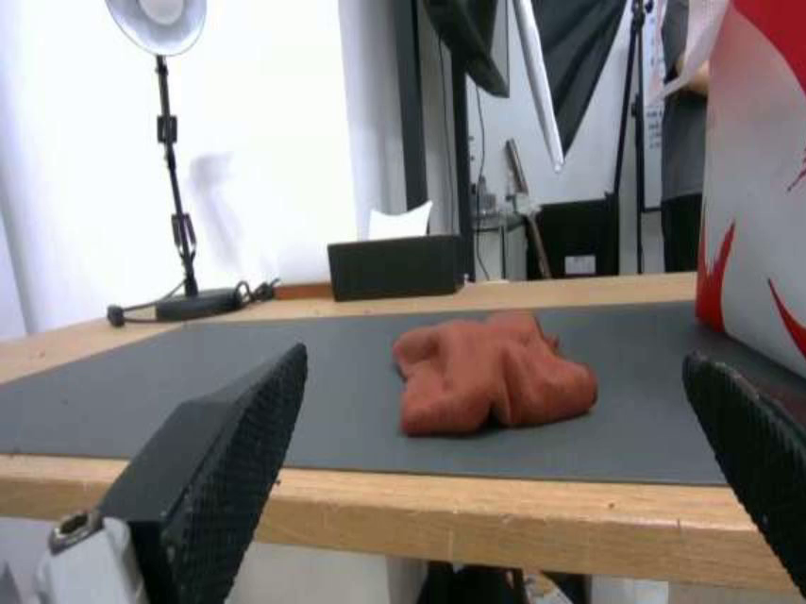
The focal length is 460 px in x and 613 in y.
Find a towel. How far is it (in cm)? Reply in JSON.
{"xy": [492, 372], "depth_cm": 28.6}
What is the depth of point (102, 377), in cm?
50.3
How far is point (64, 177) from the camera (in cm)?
114.4
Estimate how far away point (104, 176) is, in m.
1.13
